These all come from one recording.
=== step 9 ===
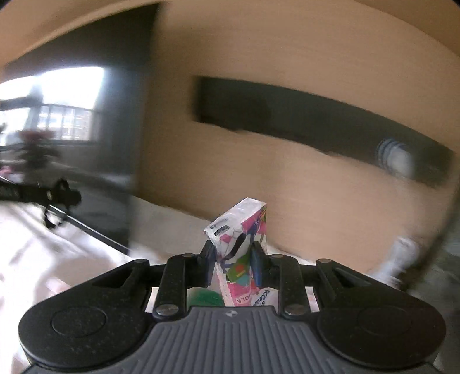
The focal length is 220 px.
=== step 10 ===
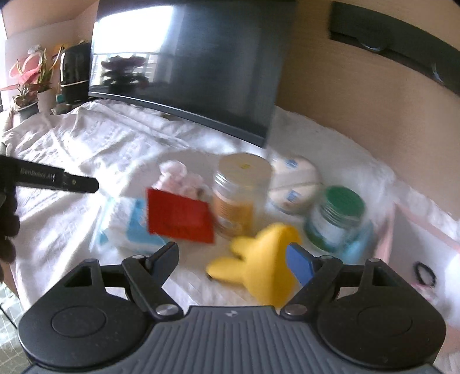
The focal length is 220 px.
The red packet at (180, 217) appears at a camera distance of 10.9 in.
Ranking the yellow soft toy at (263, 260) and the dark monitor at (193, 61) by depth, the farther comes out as the dark monitor.
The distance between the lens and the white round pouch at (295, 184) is 13.2 in.
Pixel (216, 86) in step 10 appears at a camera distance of 14.4 in.
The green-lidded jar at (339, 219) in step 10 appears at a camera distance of 9.7 in.
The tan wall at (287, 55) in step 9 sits 11.5 in from the camera.
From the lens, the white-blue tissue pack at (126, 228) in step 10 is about 9.7 in away.
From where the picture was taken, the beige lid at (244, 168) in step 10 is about 10.5 in away.
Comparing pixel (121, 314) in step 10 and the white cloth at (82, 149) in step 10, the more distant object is the white cloth at (82, 149) in step 10.
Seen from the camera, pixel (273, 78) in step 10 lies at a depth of 11.8 in.
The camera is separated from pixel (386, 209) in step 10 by 12.7 in.
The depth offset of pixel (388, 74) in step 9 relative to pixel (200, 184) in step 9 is -6.3 in.
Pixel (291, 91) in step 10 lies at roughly 16.0 in from the camera.
